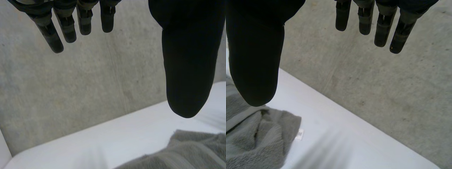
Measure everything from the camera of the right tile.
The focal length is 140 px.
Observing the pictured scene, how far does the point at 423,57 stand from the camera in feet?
1.902

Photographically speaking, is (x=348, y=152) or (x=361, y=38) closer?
(x=348, y=152)

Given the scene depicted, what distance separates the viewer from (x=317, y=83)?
76.5cm

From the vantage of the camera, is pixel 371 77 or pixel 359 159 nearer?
pixel 359 159

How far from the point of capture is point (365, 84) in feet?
2.223

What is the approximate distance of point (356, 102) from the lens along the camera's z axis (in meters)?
0.701

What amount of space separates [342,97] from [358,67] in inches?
6.94

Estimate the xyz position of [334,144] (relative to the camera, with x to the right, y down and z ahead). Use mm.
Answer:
(-10, 192, 431)

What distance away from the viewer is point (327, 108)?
63.6 centimetres

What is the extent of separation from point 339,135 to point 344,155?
94 millimetres

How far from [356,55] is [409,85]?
0.902ft

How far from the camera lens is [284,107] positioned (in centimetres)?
50.9

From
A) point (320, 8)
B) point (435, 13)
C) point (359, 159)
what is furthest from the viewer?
point (320, 8)

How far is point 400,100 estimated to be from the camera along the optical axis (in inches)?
24.78

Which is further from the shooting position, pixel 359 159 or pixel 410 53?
pixel 410 53

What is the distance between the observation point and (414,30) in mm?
580

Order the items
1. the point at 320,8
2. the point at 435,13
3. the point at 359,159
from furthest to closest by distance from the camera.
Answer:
the point at 320,8 > the point at 435,13 > the point at 359,159

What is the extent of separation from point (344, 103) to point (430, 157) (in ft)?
1.488

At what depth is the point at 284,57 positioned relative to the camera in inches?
32.35

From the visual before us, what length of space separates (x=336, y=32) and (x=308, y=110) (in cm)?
40.8

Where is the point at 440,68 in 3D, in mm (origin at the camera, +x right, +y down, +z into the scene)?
(421, -61, 564)

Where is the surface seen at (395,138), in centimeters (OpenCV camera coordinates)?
(27.5, 26.1, 65.2)

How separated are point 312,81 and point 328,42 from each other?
0.229 meters
